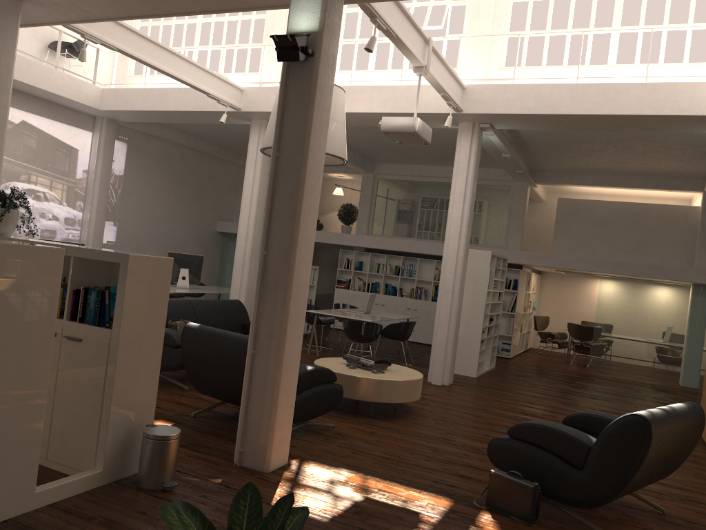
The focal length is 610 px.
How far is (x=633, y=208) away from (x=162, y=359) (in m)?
13.4

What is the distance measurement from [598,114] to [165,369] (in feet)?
25.8

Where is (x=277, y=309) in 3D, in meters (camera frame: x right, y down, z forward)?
(-0.72, 0.42, 5.79)

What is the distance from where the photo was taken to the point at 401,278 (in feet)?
60.3

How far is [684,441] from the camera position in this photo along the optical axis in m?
5.55

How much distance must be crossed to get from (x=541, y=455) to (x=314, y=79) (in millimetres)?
4047

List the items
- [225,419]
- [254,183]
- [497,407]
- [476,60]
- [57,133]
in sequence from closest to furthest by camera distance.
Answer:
[225,419], [497,407], [476,60], [254,183], [57,133]

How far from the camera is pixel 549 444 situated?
18.1ft

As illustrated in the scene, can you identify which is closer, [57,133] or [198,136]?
[57,133]

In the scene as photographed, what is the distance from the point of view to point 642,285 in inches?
613

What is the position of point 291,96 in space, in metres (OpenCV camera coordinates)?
(-0.58, -1.61, 5.85)

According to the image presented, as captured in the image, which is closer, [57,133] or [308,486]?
[308,486]

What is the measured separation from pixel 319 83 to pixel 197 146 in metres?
13.8

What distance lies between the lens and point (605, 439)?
202 inches

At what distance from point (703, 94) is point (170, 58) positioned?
8826 mm

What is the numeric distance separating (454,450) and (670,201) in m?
15.6

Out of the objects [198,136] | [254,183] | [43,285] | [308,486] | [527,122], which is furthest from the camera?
[198,136]

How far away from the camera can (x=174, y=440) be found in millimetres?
5104

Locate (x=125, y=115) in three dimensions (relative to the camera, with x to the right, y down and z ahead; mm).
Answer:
(-5564, -3645, 14929)

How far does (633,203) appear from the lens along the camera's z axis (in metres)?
16.7

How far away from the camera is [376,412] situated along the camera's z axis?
8.75m

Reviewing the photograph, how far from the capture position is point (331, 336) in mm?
17154

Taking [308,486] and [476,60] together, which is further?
[476,60]
